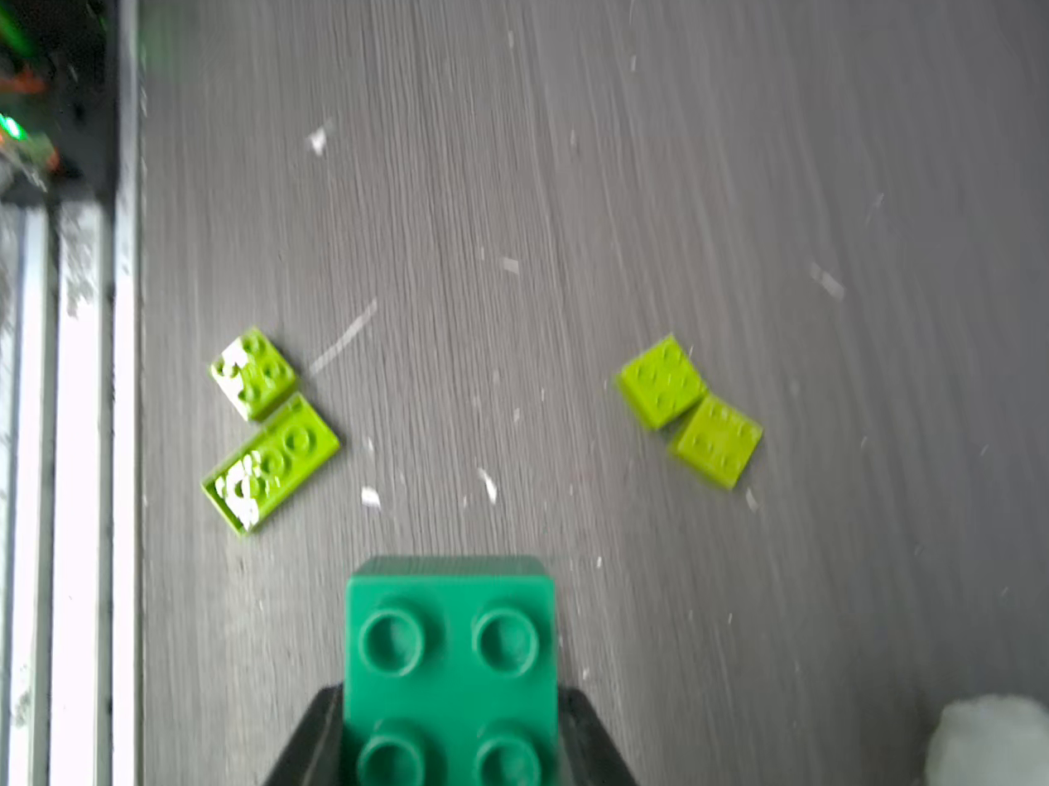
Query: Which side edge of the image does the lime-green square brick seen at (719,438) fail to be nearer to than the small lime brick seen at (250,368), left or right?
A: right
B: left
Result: B: left
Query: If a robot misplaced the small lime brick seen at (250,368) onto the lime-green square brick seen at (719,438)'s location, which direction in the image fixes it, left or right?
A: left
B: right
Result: A: left
